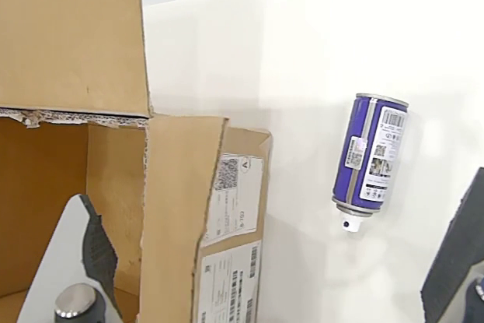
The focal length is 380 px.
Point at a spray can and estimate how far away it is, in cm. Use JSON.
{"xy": [371, 159], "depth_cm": 30.1}
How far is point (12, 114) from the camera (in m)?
0.357
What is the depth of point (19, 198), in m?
0.446
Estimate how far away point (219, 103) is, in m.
0.422
